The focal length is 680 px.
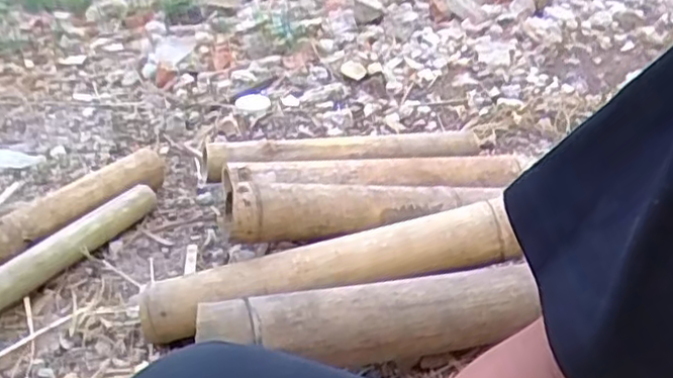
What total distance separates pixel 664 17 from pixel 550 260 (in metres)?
1.784

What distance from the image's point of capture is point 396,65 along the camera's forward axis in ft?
5.502

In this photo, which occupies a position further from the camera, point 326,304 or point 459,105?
point 459,105

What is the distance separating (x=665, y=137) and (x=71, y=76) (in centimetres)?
164.5

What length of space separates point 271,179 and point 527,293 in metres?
0.396

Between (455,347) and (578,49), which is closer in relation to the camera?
(455,347)

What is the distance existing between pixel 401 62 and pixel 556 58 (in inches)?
14.92

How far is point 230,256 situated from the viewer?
112.0 centimetres

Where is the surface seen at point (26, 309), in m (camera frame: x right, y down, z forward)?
(-0.461, 0.180, 1.010)

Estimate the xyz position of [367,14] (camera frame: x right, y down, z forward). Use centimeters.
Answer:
(8.6, -48.7, 189.4)

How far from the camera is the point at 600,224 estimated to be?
1.070ft

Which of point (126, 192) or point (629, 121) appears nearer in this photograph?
point (629, 121)

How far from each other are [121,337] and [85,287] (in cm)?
13.6

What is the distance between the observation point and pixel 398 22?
1879 mm

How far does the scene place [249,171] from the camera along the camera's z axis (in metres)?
1.004

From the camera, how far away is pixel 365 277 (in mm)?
903

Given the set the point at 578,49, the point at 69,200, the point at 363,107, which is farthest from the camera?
the point at 578,49

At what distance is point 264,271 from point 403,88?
777mm

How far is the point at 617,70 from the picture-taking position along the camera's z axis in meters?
1.589

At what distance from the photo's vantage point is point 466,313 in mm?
838

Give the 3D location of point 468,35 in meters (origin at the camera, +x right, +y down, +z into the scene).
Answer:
(0.350, -0.407, 1.802)

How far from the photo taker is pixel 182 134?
144.7 centimetres

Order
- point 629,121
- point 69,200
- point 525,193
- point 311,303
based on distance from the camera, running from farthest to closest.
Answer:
point 69,200 > point 311,303 > point 525,193 > point 629,121
